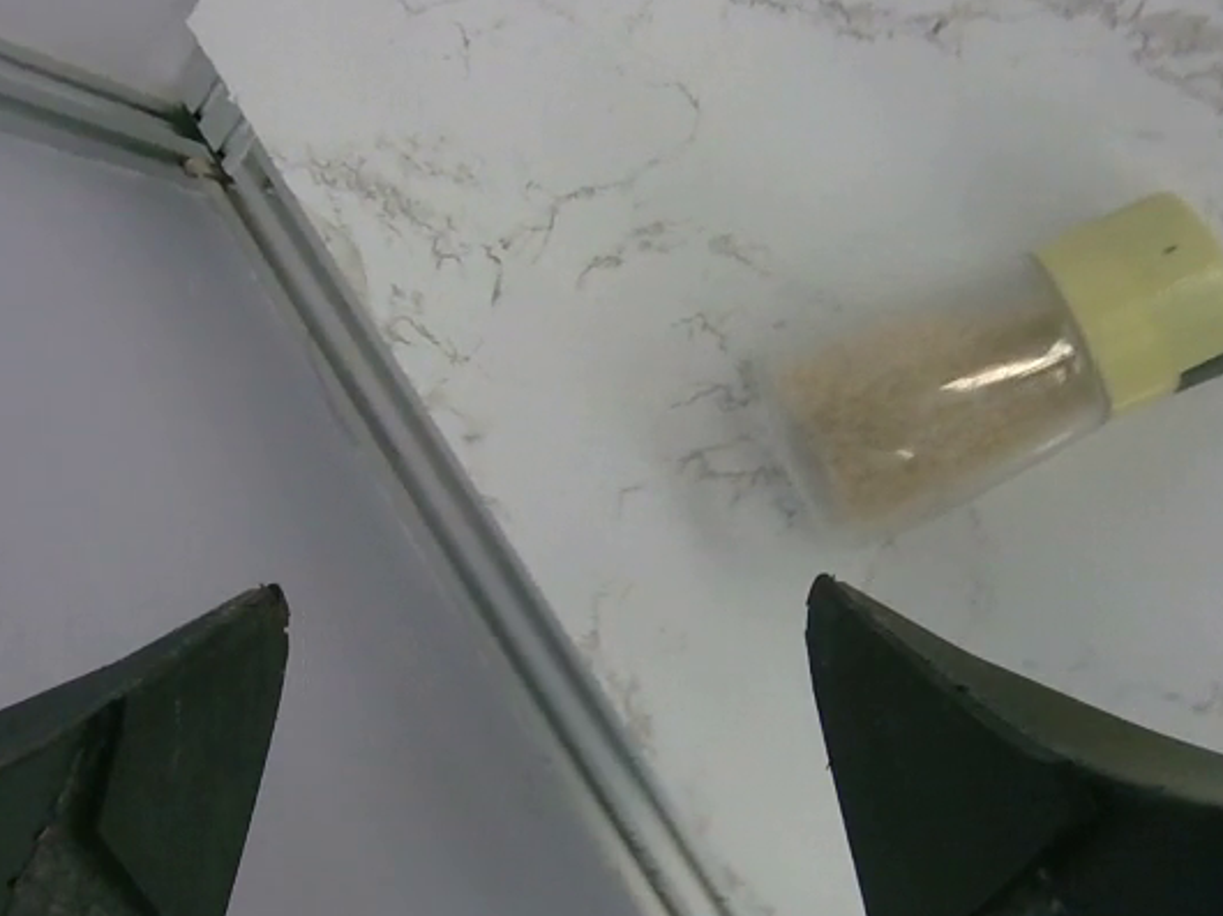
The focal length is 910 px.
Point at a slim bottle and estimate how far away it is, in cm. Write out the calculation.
Pixel: (914, 409)
Endpoints: (980, 296), (1048, 453)
Apparent size = √((1048 − 980)² + (453 − 296)²) = 171 px
Actual size ≈ 4.4 cm
Depth = focal length × actual size / apparent size = 910 × 4.4 / 171 = 23.4 cm
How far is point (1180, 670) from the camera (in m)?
0.244
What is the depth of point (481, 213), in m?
0.361
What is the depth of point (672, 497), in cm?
32.1
